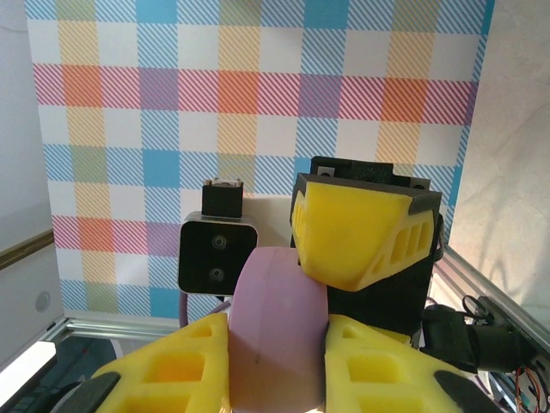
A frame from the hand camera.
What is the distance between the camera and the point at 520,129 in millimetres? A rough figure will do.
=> I'd say 505 millimeters.
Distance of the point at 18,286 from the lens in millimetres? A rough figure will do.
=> Somewhere near 1436 millimeters.
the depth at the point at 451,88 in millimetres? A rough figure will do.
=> I'd say 689 millimeters.
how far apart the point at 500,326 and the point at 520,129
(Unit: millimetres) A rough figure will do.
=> 296 millimeters or so.
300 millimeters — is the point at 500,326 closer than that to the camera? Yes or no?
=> No
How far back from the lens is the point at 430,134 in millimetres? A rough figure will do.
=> Depth: 714 millimeters.
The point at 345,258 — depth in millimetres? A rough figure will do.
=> Close to 92 millimeters.
